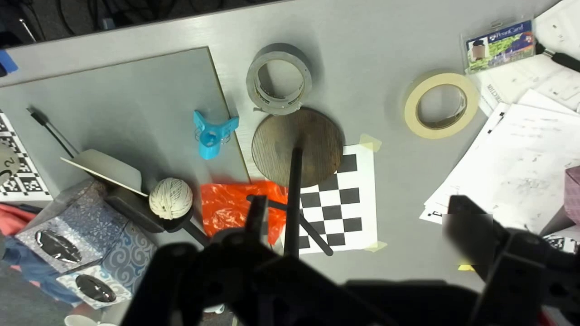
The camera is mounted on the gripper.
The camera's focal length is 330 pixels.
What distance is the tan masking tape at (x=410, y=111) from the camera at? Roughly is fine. 555 millimeters
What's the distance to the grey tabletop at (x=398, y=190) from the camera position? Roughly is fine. 682 millimeters
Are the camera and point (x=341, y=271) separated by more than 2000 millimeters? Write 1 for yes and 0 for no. 0
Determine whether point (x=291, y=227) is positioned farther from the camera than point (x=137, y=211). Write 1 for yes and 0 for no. 0
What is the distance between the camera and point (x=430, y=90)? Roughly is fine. 559 millimeters
